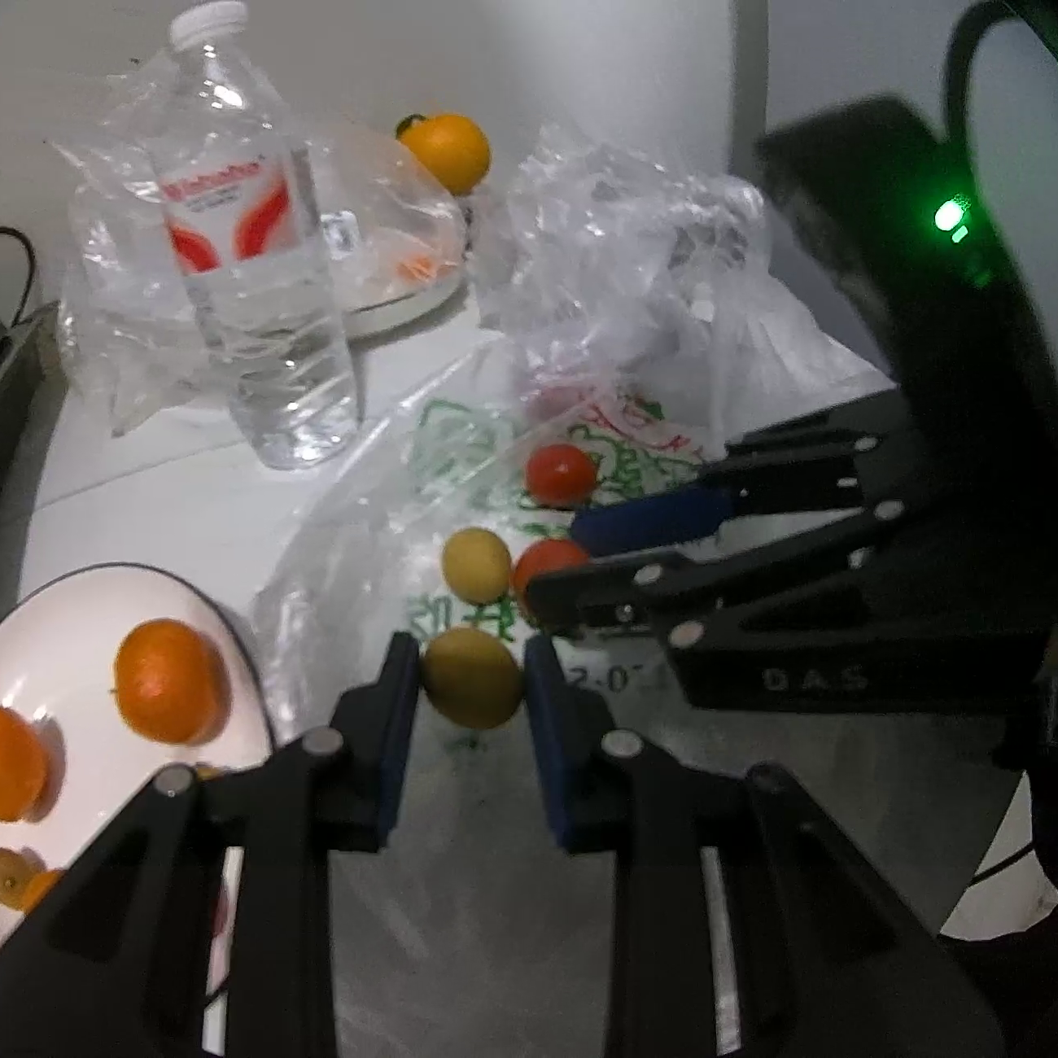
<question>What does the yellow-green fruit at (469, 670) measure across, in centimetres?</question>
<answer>Best guess: 2.2 cm.</answer>
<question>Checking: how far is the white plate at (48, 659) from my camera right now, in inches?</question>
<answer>Depth: 5.9 in.</answer>
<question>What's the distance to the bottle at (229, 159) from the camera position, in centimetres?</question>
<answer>Around 12.9 cm.</answer>
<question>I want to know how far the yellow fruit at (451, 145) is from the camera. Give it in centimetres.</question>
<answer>The yellow fruit at (451, 145) sits about 36.1 cm away.</answer>
